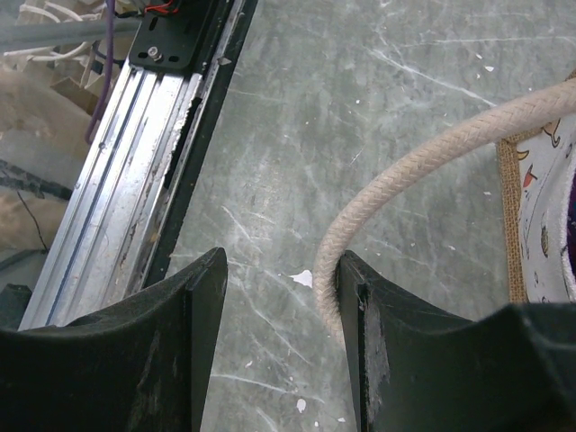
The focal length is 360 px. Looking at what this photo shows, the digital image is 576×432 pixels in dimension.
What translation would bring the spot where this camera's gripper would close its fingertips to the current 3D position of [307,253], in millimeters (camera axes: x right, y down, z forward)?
(13, 13, 119)

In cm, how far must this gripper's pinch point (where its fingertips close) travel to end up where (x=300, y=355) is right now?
13.3

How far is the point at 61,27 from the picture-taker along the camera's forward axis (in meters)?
0.753

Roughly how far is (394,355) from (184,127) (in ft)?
0.977

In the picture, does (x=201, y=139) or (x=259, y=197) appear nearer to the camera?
(x=259, y=197)

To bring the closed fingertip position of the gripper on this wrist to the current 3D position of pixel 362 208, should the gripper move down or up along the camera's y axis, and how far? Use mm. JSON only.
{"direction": "up", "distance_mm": 19}

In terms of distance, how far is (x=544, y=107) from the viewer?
3.75 inches

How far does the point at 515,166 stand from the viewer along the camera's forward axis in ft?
0.800

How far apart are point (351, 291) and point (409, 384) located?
0.180 ft

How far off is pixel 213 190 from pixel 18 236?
1.260 m

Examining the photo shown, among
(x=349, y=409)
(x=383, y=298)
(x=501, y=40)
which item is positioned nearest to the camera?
(x=383, y=298)

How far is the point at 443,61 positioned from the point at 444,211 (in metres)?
0.123

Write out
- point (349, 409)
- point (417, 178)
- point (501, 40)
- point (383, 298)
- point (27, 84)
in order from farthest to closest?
point (27, 84)
point (501, 40)
point (349, 409)
point (417, 178)
point (383, 298)

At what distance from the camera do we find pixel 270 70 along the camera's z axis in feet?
1.026

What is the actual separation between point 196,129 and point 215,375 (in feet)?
0.687

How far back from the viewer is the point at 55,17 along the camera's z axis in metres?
1.071

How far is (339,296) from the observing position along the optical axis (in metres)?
0.143

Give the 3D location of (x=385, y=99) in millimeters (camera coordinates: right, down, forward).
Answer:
(73, -91, 283)

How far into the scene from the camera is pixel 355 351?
0.111 meters

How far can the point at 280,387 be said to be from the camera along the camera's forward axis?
0.250m

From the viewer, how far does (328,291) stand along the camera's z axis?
0.452 ft

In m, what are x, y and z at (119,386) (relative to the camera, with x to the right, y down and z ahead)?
(-0.030, 0.030, 0.061)

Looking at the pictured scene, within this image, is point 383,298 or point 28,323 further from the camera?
point 28,323

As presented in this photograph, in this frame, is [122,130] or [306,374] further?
[122,130]

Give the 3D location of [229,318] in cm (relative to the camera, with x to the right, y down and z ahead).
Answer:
(-4.9, 8.0, 27.0)

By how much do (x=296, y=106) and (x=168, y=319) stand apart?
0.247 m

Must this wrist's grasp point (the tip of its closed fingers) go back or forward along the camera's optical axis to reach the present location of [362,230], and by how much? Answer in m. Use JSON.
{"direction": "forward", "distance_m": 0.113}
